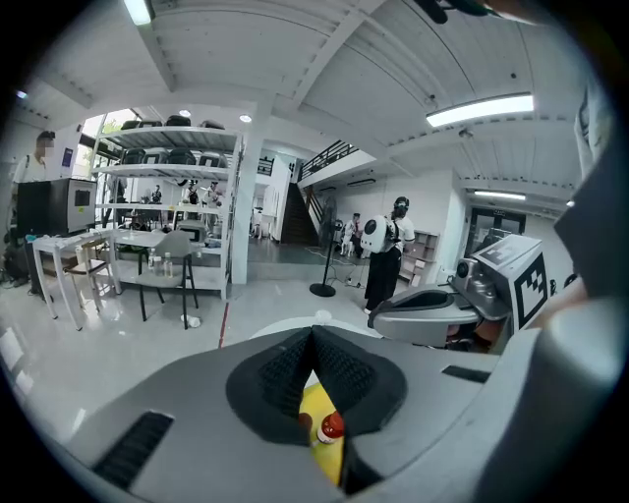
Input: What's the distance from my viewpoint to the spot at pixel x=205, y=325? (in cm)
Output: 113.2 cm
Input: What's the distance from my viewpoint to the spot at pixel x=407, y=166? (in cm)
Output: 307.4 cm
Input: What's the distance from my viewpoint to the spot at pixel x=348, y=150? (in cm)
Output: 430.3 cm
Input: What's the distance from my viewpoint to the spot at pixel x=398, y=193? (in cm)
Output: 379.8 cm
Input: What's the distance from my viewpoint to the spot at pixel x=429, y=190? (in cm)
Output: 304.4 cm
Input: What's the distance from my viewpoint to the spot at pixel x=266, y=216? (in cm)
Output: 454.7 cm
